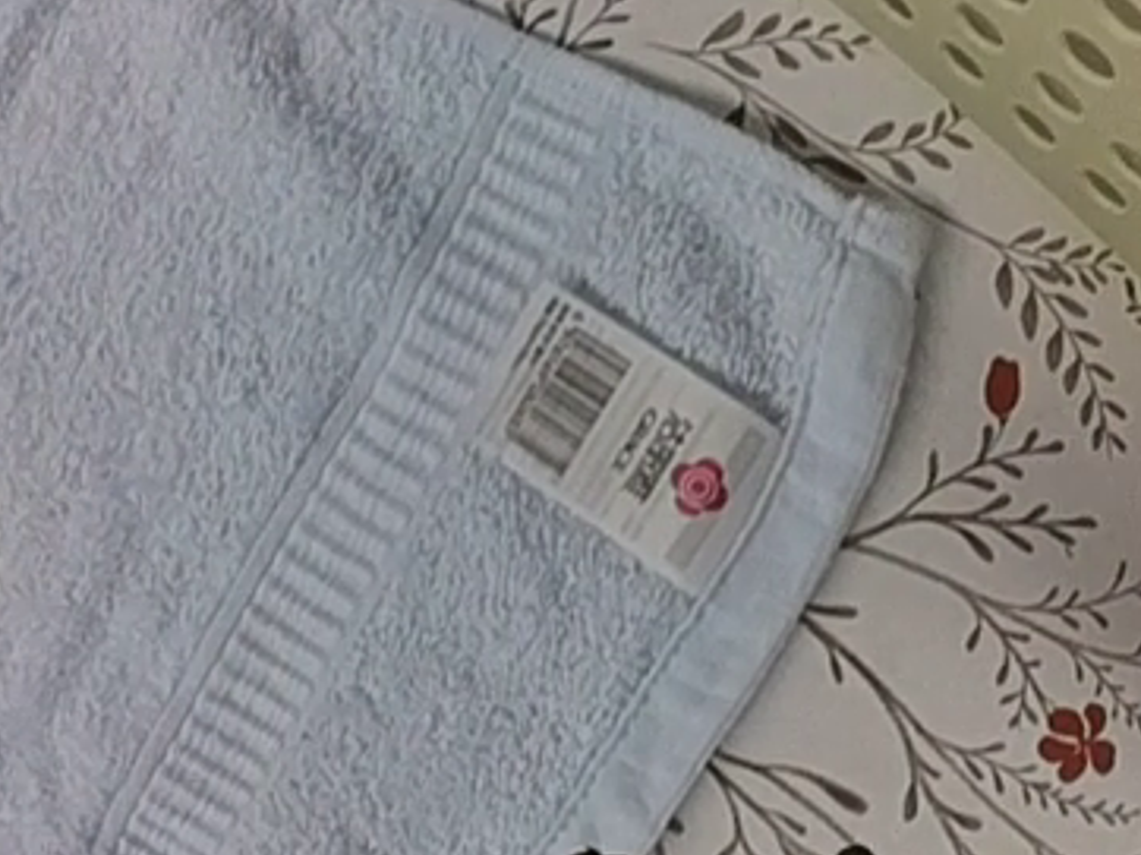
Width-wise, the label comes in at 3.0 cm.
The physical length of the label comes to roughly 4.9 cm.
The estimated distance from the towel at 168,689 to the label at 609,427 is 9.7 cm.
